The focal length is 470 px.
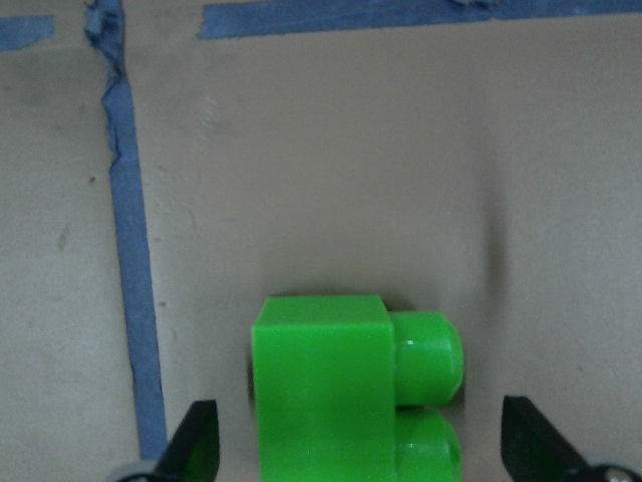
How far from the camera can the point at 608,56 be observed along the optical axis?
0.465 ft

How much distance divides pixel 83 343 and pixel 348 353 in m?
0.095

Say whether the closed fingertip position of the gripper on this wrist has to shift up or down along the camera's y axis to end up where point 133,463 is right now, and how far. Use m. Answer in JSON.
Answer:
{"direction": "down", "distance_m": 0.021}

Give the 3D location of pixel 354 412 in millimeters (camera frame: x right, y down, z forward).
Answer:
(8, 46, 124)

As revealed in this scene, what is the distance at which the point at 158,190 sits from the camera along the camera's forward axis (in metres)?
0.151

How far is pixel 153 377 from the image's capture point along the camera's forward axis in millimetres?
159

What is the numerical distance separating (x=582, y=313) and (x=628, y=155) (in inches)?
2.06

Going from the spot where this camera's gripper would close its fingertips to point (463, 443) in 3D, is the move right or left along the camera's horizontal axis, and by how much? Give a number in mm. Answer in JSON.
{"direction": "right", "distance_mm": 37}

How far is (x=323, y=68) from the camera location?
144mm

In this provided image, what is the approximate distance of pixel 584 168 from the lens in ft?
0.481

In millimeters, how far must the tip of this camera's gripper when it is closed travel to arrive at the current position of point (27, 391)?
115

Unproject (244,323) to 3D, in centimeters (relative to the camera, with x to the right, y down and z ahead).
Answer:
(-2.6, 2.8, 15.6)

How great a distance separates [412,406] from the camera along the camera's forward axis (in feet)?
0.473

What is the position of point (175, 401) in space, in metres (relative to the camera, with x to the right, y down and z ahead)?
(-0.051, 0.055, 0.161)

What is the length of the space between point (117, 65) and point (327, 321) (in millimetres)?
102

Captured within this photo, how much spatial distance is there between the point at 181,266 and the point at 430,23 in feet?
0.360

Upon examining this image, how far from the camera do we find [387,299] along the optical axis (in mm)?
154

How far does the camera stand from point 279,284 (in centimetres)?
15.4

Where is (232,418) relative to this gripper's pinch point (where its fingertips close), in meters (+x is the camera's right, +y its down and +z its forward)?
(-0.043, 0.003, 0.001)

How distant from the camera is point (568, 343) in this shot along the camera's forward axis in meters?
0.154

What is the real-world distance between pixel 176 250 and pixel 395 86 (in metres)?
0.088

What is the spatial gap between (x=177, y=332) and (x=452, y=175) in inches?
4.11
